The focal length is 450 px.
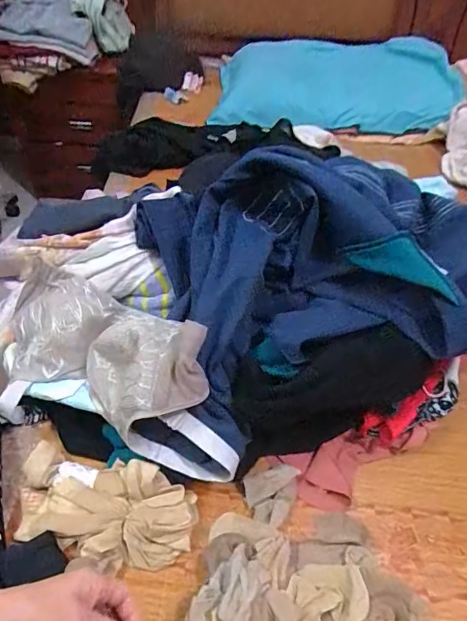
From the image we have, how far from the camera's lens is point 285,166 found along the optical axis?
56.5 centimetres

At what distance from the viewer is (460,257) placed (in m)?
0.64

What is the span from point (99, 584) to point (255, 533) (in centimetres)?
24.6

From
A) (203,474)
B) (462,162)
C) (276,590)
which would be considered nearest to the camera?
(276,590)

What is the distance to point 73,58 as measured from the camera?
4.643ft

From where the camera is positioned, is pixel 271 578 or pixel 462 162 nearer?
pixel 271 578

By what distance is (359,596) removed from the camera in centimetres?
51.0

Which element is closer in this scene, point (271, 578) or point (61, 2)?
point (271, 578)

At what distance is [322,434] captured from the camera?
63.9 centimetres

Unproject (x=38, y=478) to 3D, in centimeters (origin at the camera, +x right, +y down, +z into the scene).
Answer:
(-25.6, 22.2, 55.9)

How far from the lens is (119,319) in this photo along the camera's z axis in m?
0.62

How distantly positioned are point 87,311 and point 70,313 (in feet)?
0.07

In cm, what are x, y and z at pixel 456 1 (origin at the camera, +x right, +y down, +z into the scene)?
(67.8, -94.1, 153.2)

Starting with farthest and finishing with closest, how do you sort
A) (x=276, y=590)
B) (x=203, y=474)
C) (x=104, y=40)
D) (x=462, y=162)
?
(x=104, y=40)
(x=462, y=162)
(x=203, y=474)
(x=276, y=590)

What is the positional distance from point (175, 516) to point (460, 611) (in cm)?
35.5

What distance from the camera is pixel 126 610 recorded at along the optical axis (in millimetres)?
375

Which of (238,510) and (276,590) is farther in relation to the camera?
(238,510)

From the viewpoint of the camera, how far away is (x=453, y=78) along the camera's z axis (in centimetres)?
135.2

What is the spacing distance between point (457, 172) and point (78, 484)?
1176mm

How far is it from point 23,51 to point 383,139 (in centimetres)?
106.4

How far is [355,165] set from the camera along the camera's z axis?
1.983 feet

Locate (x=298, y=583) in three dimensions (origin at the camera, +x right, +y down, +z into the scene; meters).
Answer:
(0.077, 0.321, 0.511)

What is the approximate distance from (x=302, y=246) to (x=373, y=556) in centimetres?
40.1
